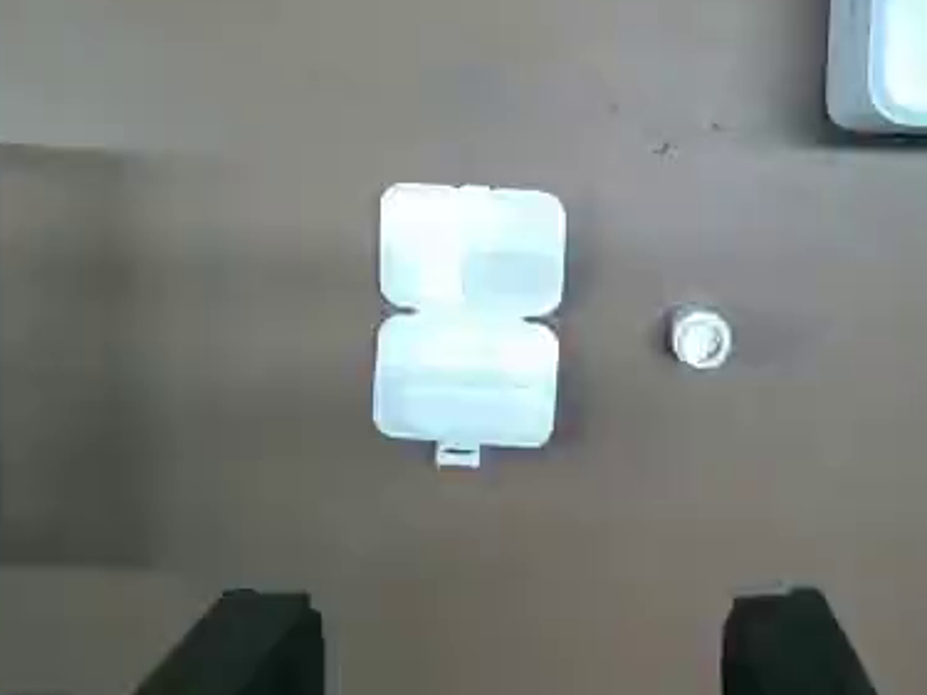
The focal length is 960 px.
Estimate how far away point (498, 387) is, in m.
0.582
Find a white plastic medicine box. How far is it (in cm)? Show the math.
Position in the image: (470, 253)
Edges: (462, 466), (474, 186)
Apparent size = √((474 − 462)² + (466 − 186)²) = 280 px
Real size ≈ 16.5 cm
Distance = focal length × real size / apparent size = 960 × 16.5 / 280 = 56.6 cm
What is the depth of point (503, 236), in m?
0.567
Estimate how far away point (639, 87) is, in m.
0.571
